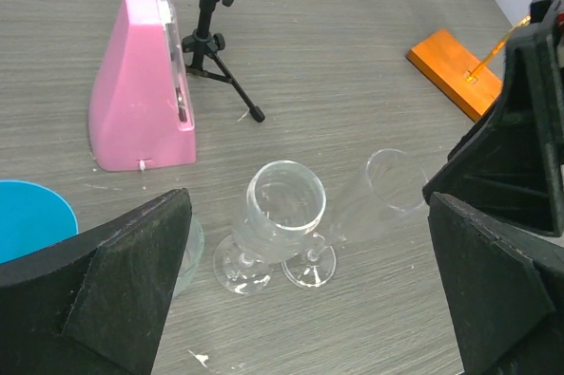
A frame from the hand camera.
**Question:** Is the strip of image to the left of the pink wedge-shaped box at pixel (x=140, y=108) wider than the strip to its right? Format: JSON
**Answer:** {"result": "no"}

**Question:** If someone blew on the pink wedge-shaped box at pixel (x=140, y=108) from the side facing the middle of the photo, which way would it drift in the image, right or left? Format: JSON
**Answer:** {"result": "left"}

